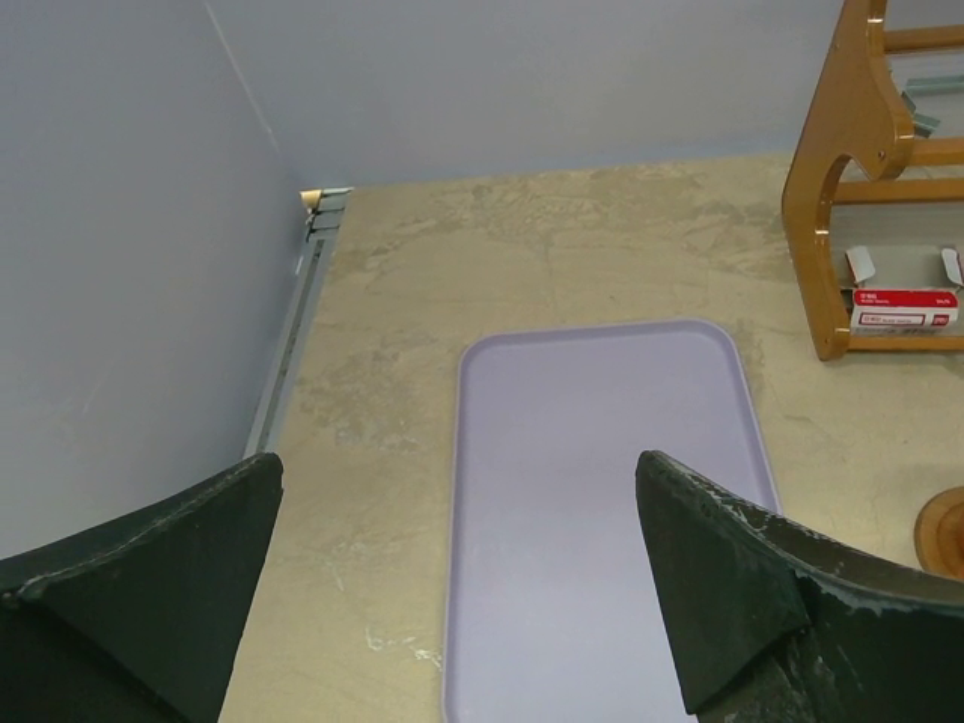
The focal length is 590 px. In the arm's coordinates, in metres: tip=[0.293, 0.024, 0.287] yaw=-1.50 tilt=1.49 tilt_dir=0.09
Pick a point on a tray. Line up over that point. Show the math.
Tray: pixel (553, 625)
Spot straight below the gripper: (539, 670)
Offset right in the image: about 0.010 m
Offset up in the image: about 0.025 m
Image right, in the arm's axes = (cos(yaw), sin(yaw)) = (cos(-1.50), sin(-1.50)) = (0.071, -0.997)
Image up, in the arm's axes = (-sin(yaw), cos(yaw)) = (0.997, 0.071)
Move = offset right * image right + offset up * image up = 0.010 * (0.071, -0.997) + 0.025 * (0.997, 0.071) = (0.026, -0.008) m
Goal = tip + move = (0.293, 0.024) + (0.026, -0.008) = (0.319, 0.016) m
Distance to move = sqrt(0.026^2 + (-0.008)^2) = 0.027 m
Lined up already (within 0.02 m)? 0.027 >= 0.02, so no
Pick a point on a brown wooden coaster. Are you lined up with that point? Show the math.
Brown wooden coaster: pixel (939, 530)
Spot straight below the gripper: (539, 670)
Offset right in the image: about 0.256 m
Offset up in the image: about 0.070 m
Image right, in the arm's axes = (cos(yaw), sin(yaw)) = (cos(-1.50), sin(-1.50)) = (0.071, -0.997)
Image up, in the arm's axes = (-sin(yaw), cos(yaw)) = (0.997, 0.071)
Move = offset right * image right + offset up * image up = 0.256 * (0.071, -0.997) + 0.070 * (0.997, 0.071) = (0.088, -0.250) m
Goal = tip + move = (0.293, 0.024) + (0.088, -0.250) = (0.381, -0.226) m
Distance to move = sqrt(0.088^2 + (-0.250)^2) = 0.265 m
Lined up (within 0.02 m)? 0.265 >= 0.02, so no
